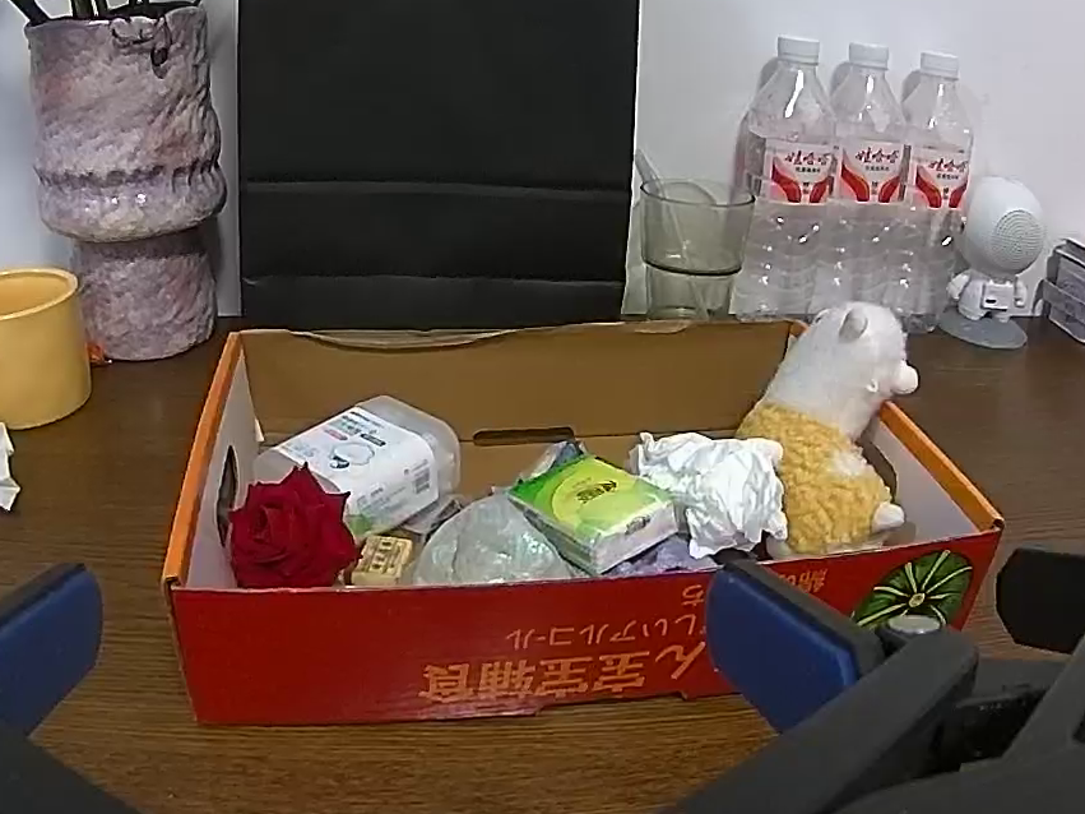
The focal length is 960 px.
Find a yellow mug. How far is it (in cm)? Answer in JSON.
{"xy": [10, 350], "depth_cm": 55.0}
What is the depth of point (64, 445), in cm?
55.5
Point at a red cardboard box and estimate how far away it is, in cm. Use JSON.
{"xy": [578, 662], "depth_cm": 33.8}
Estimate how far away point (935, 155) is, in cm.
65.9
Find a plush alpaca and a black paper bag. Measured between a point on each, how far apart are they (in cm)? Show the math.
Plush alpaca: pixel (833, 433), depth ≈ 43.0 cm
Black paper bag: pixel (437, 95), depth ≈ 59.6 cm
Gap across the image ≈ 27.5 cm
Depth gap = 59.6 - 43.0 = 16.6 cm
Distance = sqrt(gap across the image^2 + depth gap^2) = sqrt(27.5^2 + 16.6^2) = 32.1 cm
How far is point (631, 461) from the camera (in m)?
0.463
